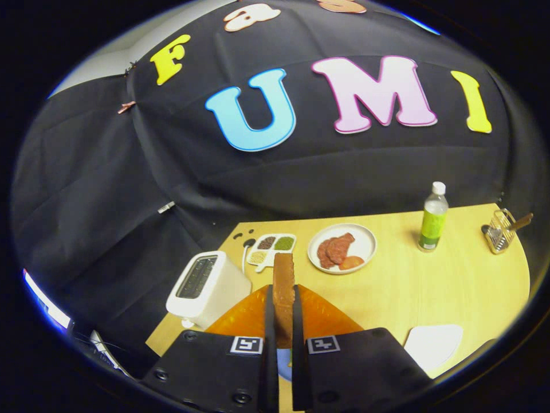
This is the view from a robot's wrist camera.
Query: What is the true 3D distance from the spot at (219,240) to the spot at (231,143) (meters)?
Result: About 0.657 meters.
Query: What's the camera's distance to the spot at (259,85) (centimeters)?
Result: About 51.4 centimeters.
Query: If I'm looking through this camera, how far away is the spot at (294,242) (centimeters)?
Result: About 61.9 centimeters.
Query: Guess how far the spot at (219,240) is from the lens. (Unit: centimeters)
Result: About 106.9 centimeters.
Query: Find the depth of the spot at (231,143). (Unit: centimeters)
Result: About 69.8 centimeters.
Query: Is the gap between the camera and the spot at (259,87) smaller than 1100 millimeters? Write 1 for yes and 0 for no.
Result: 1
